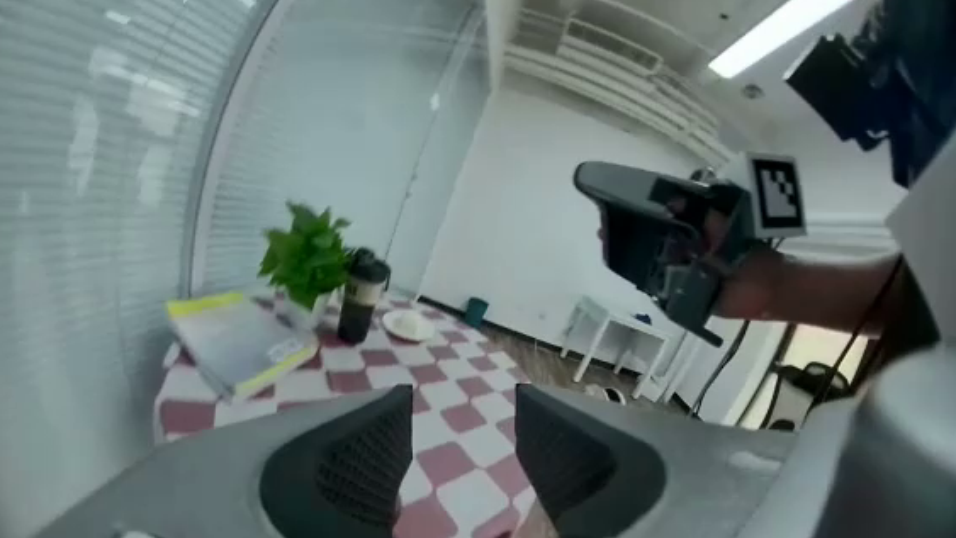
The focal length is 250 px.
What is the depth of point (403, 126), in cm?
107.5
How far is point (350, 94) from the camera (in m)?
0.67
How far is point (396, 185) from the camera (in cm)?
124.4
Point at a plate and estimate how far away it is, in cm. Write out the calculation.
Location: (393, 325)
Edges: (384, 315), (432, 334)
Size in pixels = √((432 - 384)² + (334 - 315)²) = 52 px
Actual size ≈ 15.4 cm
Distance = focal length · actual size / size in pixels = 250 · 15.4 / 52 = 74.0 cm
